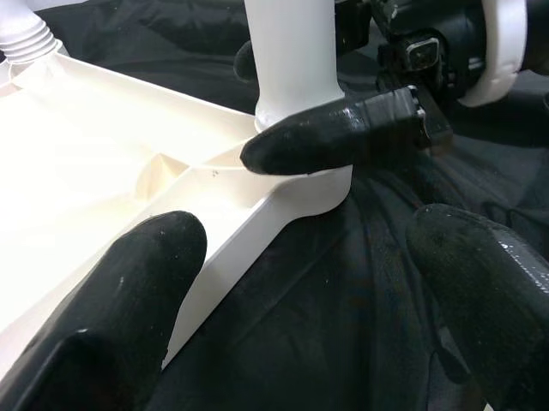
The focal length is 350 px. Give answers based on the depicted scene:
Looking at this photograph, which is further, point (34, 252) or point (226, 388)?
point (34, 252)

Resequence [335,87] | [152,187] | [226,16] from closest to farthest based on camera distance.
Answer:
[335,87], [152,187], [226,16]

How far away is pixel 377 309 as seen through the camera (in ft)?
0.49

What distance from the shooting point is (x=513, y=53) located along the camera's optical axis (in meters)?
0.12

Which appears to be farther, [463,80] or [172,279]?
[463,80]

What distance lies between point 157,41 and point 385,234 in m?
0.30

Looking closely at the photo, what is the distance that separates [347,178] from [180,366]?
4.88 inches

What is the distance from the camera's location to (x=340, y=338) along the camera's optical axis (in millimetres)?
143

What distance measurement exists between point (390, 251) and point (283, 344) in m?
0.07

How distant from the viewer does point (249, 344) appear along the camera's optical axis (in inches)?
5.78

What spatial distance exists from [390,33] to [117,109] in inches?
8.17

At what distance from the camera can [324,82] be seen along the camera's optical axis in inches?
5.96

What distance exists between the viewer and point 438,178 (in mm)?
195

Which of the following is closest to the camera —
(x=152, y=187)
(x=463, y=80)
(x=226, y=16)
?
(x=463, y=80)

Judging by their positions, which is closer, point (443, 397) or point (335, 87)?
point (443, 397)

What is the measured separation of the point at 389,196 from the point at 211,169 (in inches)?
3.88

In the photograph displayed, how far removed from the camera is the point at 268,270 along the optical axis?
0.568ft

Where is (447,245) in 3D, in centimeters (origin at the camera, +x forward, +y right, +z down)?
(8.0, 3.9, 0.9)

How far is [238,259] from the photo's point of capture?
0.16m

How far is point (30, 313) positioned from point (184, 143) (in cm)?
12.3

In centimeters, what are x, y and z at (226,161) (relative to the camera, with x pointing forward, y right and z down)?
(18.7, -2.8, -2.4)

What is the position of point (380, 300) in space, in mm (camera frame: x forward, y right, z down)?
(153, 45, 42)

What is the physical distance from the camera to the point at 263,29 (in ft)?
0.45
